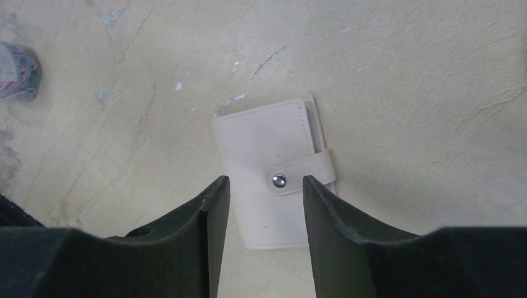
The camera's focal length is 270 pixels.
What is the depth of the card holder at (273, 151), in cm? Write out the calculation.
Real span ~ 11.3 cm
Edge pixels: (262, 107), (298, 247)
Span in pixels = sqrt((298 - 262)**2 + (247 - 107)**2) = 145 px
Depth = focal length * real span / span in pixels = 270 * 11.3 / 145 = 21.0 cm
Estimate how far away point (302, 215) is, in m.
0.208
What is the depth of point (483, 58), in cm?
15.6
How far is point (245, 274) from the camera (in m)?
0.237
